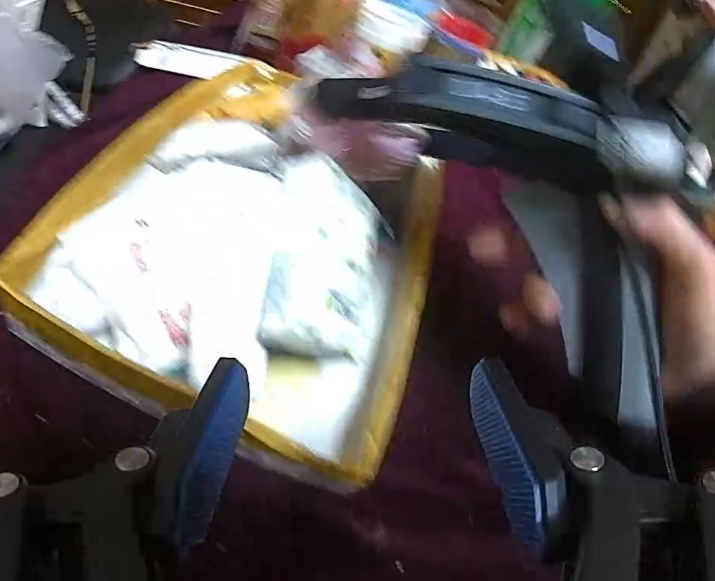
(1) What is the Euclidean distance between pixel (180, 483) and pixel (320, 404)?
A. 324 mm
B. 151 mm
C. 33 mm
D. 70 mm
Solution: B. 151 mm
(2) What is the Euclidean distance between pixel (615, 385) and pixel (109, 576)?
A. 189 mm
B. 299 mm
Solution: A. 189 mm
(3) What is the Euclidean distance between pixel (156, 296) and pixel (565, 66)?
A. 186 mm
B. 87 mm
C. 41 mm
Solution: A. 186 mm
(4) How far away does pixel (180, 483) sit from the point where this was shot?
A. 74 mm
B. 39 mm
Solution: A. 74 mm
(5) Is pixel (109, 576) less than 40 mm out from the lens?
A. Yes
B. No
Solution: B. No
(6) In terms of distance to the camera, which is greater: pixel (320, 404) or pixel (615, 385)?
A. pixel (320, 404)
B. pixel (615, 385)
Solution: A. pixel (320, 404)
